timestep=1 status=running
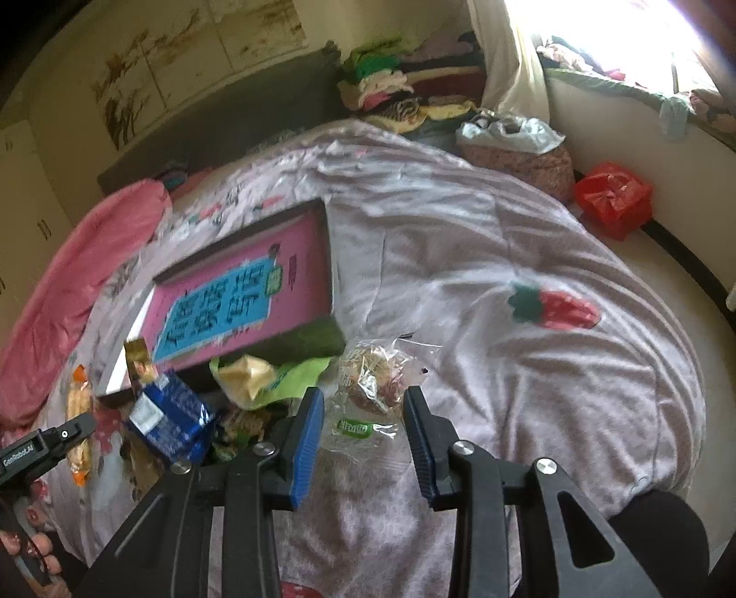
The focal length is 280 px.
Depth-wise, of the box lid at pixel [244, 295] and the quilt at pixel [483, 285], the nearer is the quilt.
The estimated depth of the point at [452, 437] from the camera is 8.0 centimetres.
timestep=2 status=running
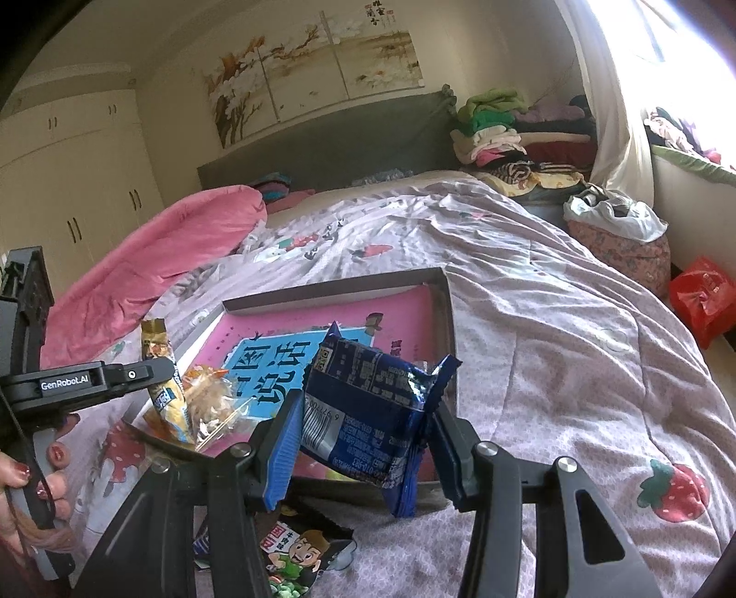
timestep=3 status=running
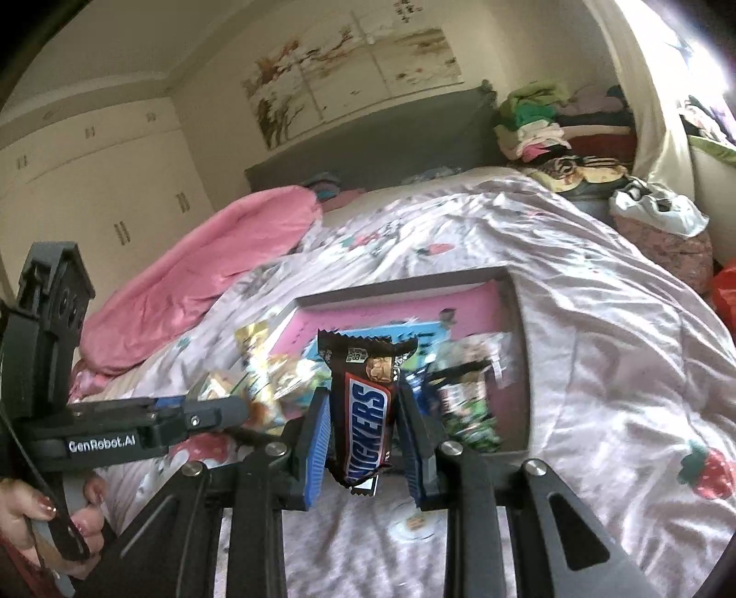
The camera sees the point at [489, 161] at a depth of 159.4 centimetres.
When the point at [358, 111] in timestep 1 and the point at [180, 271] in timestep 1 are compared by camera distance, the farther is the point at [358, 111] in timestep 1.
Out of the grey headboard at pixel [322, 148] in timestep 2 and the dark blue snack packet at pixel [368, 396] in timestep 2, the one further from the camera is the grey headboard.
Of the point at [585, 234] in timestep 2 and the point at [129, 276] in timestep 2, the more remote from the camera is the point at [585, 234] in timestep 2.
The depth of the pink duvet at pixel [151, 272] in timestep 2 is 60.9 centimetres.
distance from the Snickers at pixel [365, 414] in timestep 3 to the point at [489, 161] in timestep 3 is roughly 207.1 centimetres
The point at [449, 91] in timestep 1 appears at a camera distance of 115.2 centimetres.
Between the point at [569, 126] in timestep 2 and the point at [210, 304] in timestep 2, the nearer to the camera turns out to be the point at [210, 304] in timestep 2.
